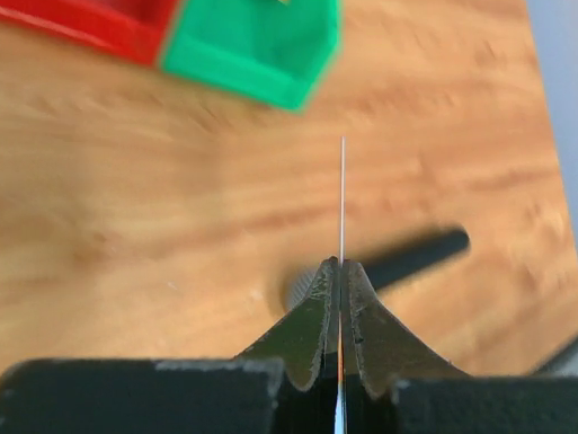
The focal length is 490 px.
Q: Which lies at a shorter distance from the camera: the surface at (282, 142) or the surface at (35, 320)? Format: JSON
A: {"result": "surface at (35, 320)"}
Q: Depth to the surface at (334, 237), please. Give it in mm. Format: JSON
A: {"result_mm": 453}
Q: What depth would a depth sensor at the camera report for the surface at (417, 180) in mm? Format: JSON
A: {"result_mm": 529}
Q: Find the distance between the surface at (140, 301) and the camera. Give it in mm. Format: JSON
A: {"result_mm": 349}
Q: Tell which is farther away: the surface at (43, 33) or the surface at (550, 224). Format: JSON
A: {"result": "surface at (550, 224)"}
Q: Between the surface at (43, 33) and the surface at (140, 301), what's the distance in mm? Format: JSON
A: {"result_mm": 188}
Q: Find the distance between the surface at (282, 142) and the surface at (35, 320). Give it in mm. Format: JSON
A: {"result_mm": 229}
